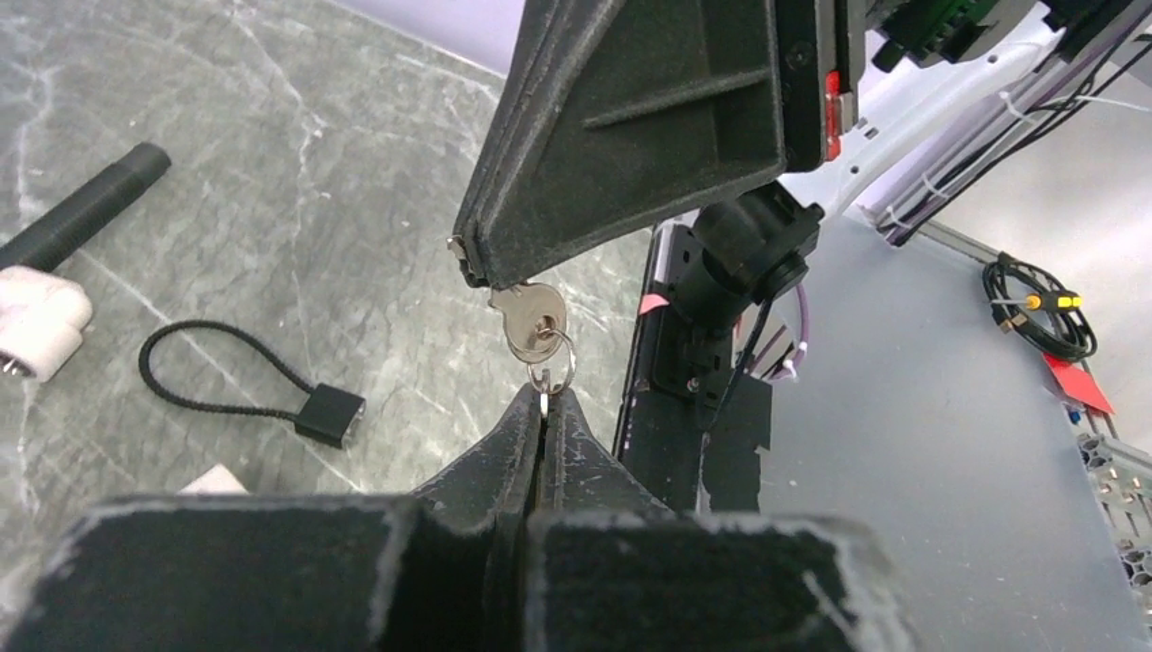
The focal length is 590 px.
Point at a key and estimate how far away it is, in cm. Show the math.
Pixel: (530, 304)
Opposite edges: (504, 332), (564, 304)
Apparent size = sqrt((564 - 504)**2 + (332 - 304)**2) = 66 px
Real size ~ 1.4 cm
Distance from the camera = focal length * real size / apparent size = 590 * 1.4 / 66 = 12.5 cm
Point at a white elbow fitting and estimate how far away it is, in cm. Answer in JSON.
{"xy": [45, 306], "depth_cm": 32.7}
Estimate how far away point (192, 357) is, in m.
0.370
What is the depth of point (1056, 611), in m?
0.488
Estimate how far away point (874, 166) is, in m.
0.401
